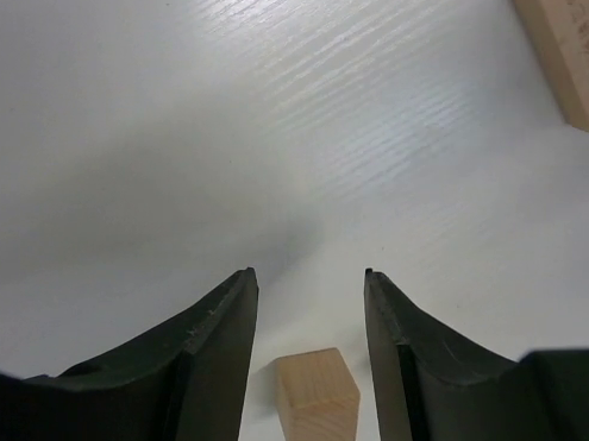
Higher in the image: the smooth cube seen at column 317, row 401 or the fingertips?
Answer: the fingertips
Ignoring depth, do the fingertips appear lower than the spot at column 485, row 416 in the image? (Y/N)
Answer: N
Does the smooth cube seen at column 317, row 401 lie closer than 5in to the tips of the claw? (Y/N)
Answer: Y
